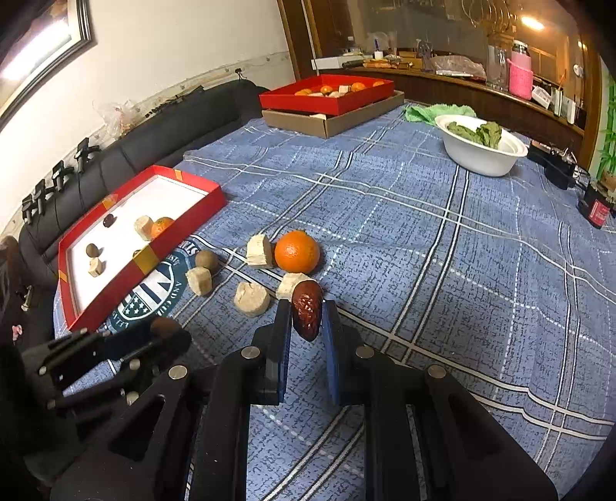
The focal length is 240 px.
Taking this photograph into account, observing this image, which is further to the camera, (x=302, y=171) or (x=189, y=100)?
(x=189, y=100)

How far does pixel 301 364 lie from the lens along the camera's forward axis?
0.460ft

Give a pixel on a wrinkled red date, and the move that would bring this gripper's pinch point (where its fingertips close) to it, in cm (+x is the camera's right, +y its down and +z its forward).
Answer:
[306, 314], offset (0.0, -0.5, -1.3)

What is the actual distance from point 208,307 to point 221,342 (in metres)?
0.038

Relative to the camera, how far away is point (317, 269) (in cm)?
19.1

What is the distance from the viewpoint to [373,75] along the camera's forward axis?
69.1 centimetres

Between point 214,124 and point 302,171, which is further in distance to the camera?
point 214,124

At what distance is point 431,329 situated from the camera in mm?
138

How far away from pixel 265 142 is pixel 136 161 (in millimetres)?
945

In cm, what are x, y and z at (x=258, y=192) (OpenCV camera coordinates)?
(-6.0, -7.6, 29.4)

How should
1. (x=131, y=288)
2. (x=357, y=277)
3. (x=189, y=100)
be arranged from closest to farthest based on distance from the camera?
1. (x=357, y=277)
2. (x=131, y=288)
3. (x=189, y=100)

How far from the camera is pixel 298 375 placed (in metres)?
0.136

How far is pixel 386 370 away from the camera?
68 mm

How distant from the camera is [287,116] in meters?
0.424

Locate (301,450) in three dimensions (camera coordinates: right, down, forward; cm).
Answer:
(-0.2, 11.5, 10.0)

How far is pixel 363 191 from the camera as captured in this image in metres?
0.254

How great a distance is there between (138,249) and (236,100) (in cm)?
117.4

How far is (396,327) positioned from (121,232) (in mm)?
385
